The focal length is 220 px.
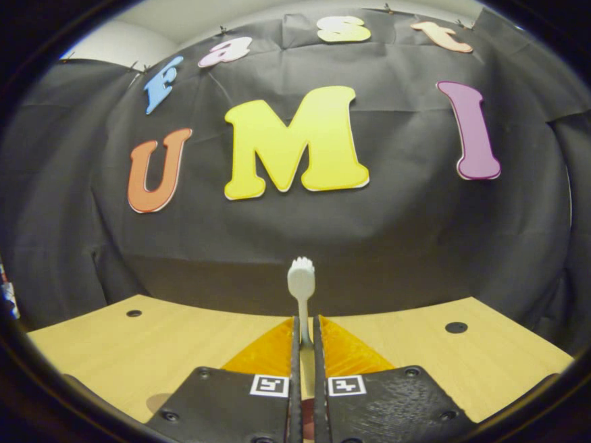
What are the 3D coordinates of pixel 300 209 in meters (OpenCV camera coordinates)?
(0.012, -0.031, 0.468)

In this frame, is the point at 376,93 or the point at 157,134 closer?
the point at 376,93

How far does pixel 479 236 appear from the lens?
383 millimetres

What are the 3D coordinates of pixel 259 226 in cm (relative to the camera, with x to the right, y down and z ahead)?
(-8.2, 1.3, 49.0)

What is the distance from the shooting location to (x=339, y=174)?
0.447 m

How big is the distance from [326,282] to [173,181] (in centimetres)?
52.4

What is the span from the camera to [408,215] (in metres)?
0.413

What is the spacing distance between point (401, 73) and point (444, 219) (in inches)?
18.50

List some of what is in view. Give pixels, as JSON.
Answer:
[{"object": "toothbrush", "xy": [301, 293]}]

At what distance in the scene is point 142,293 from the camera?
60.1 cm

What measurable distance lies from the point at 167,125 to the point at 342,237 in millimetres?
694

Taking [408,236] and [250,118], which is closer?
[408,236]

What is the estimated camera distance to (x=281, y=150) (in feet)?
1.577

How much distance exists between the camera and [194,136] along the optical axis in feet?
1.803

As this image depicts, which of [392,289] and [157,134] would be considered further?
[157,134]

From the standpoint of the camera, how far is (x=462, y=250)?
1.310 ft

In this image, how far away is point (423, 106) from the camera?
39.0cm

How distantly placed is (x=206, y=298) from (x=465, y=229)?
0.702m
